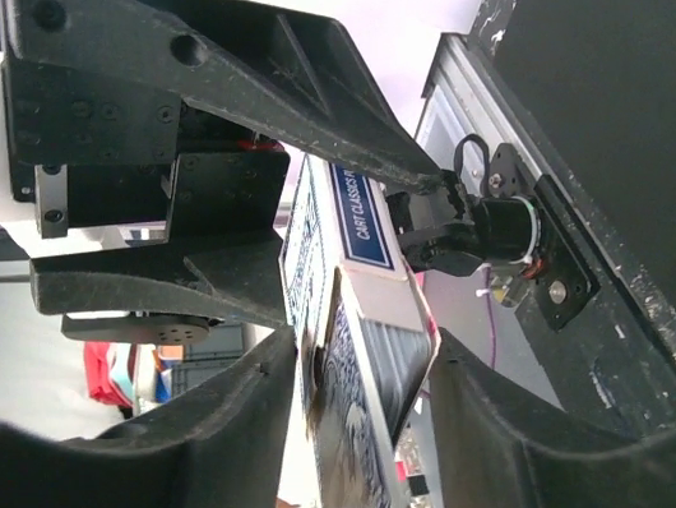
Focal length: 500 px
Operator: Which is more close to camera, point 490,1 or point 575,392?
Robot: point 575,392
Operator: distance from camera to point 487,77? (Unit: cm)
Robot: 55.5
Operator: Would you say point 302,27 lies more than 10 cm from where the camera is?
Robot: Yes.
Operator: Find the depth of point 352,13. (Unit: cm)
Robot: 61.0
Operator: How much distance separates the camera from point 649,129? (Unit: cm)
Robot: 34.2
